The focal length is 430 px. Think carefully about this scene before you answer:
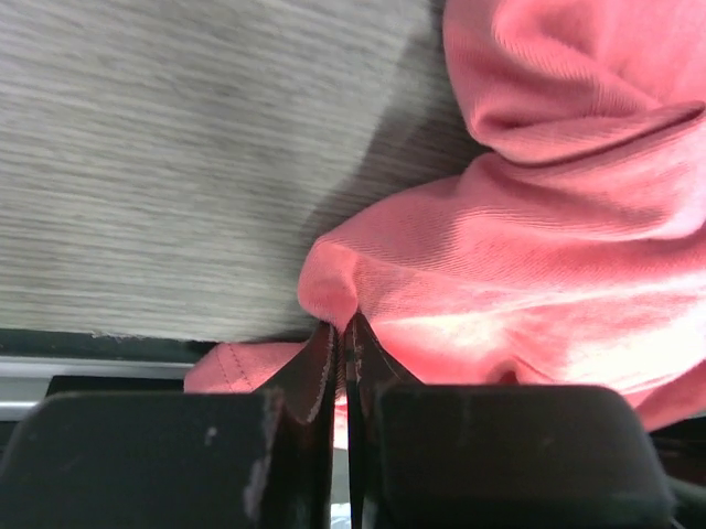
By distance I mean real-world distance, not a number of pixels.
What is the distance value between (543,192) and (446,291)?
0.038 metres

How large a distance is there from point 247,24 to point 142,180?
0.044m

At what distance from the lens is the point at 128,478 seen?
2.9 cm

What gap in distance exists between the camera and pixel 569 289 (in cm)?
11.4

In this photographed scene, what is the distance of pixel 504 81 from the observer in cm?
9.5

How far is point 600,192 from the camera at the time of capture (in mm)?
100

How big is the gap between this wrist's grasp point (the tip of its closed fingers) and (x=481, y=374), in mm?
60

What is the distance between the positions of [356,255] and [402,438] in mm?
90

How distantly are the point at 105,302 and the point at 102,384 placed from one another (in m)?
0.056

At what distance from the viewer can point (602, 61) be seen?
10.0 cm

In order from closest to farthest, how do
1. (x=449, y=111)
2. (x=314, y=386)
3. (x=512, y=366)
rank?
(x=314, y=386)
(x=449, y=111)
(x=512, y=366)

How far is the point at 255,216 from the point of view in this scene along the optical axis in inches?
4.57

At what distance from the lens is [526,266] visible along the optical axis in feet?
0.368

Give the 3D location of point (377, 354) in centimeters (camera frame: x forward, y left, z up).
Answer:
(10.2, -0.6, -2.1)

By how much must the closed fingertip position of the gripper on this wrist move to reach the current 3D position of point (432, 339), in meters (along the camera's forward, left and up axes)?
(0.001, -0.031, -0.007)

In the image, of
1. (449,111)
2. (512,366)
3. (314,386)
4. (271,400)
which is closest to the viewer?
(271,400)

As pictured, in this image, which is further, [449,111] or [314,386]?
[449,111]

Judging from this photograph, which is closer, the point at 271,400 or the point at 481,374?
the point at 271,400

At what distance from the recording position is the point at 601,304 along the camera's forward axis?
0.133 m

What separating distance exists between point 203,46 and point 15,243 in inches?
2.72

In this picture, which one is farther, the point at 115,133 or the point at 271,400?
the point at 115,133

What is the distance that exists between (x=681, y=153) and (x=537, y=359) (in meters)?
0.089

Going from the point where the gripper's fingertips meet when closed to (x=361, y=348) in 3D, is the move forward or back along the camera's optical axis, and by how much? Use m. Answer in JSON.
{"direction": "back", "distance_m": 0.044}

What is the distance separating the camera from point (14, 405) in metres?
0.149

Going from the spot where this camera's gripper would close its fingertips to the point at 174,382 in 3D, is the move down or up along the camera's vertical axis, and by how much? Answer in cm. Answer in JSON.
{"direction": "down", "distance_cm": 2.8}

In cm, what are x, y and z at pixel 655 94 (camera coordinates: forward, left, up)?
(10.8, -7.6, 4.4)

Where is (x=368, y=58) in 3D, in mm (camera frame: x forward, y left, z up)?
(95, -3, 46)
